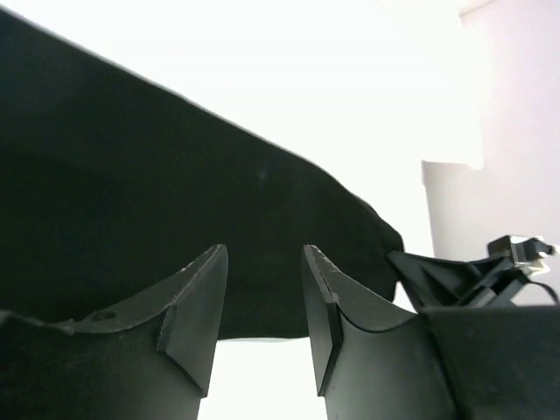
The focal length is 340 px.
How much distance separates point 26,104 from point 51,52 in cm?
3.6

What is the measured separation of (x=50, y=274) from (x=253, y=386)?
0.176 metres

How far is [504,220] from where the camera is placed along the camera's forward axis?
656 mm

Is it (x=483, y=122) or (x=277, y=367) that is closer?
(x=277, y=367)

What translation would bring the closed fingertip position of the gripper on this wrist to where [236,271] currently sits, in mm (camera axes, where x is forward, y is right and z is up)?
(117, -24, -28)

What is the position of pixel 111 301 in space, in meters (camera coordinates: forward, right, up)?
(0.192, -0.092, -0.049)

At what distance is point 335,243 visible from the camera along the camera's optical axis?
363mm

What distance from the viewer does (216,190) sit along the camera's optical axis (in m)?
0.261

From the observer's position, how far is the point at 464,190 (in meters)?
0.706

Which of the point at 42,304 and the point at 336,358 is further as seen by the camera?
the point at 42,304

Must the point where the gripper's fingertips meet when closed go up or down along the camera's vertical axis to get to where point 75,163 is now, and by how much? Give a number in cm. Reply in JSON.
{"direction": "up", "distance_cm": 4.5}

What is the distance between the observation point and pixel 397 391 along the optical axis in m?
0.046

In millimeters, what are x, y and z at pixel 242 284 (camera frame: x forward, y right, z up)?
(270, -24, -55)

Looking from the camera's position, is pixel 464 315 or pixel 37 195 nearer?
pixel 464 315

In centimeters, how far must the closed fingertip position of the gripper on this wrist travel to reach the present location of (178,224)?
10.3

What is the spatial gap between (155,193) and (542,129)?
72.1cm

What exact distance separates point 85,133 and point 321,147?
0.899 ft

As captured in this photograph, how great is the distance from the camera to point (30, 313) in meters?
0.162

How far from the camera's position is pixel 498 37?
685 millimetres

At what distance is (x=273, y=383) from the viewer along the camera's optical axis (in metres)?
0.289

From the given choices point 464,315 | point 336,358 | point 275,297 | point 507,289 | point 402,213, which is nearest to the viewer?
point 464,315

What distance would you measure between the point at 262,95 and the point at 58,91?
18.9 cm

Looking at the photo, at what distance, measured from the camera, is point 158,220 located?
0.726ft

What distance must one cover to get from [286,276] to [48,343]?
0.271m

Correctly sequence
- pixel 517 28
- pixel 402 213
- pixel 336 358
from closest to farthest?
pixel 336 358 → pixel 402 213 → pixel 517 28

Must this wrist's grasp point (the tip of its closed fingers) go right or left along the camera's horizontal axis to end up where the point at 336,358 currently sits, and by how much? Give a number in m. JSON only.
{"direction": "right", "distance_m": 0.018}

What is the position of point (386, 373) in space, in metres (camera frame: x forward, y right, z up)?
(0.050, 0.017, -0.024)
